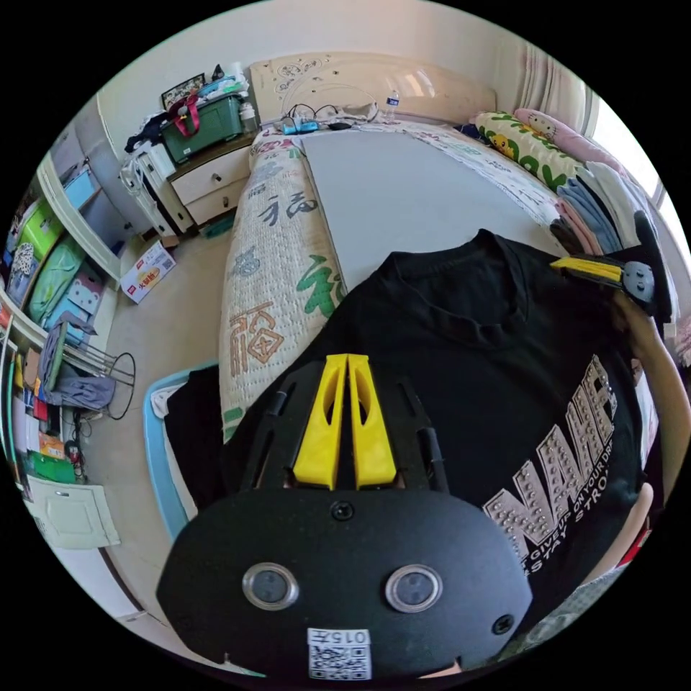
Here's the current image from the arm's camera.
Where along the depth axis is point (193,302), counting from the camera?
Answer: 83.5 cm
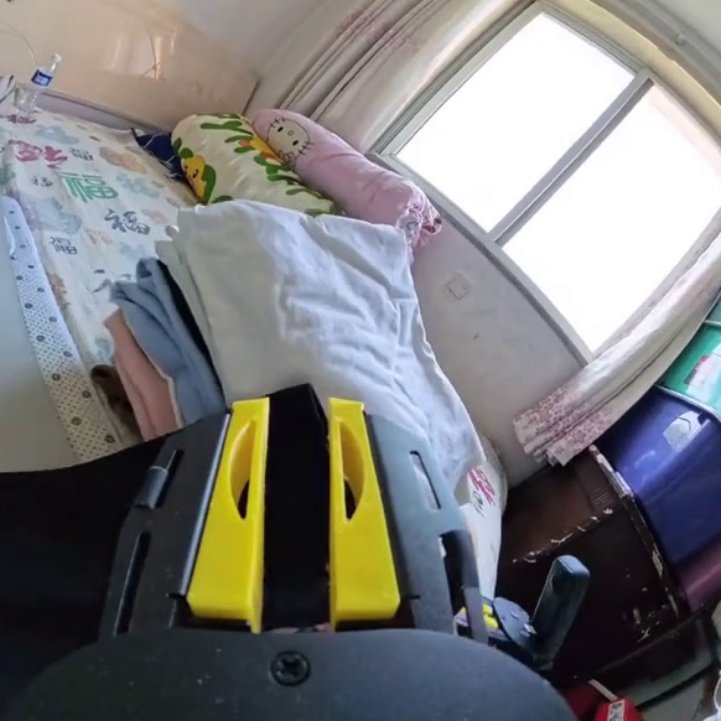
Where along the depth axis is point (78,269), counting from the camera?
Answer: 42.4 cm
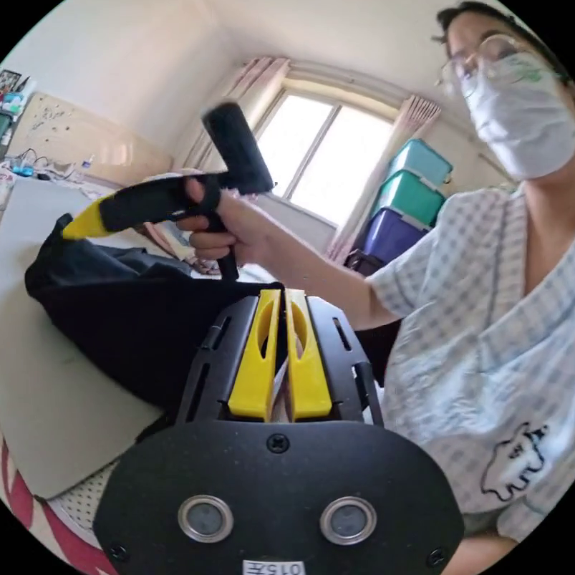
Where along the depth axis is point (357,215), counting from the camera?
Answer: 154.8 cm
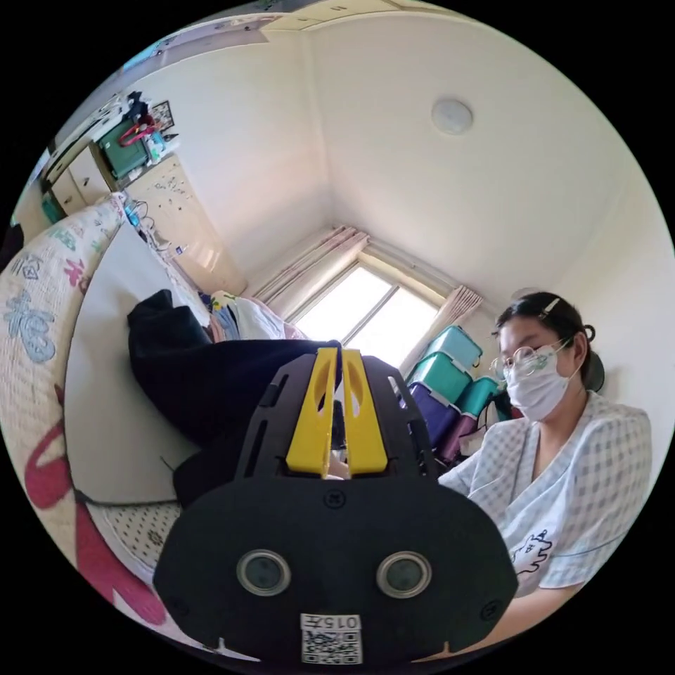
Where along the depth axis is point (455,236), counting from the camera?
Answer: 192.4 cm
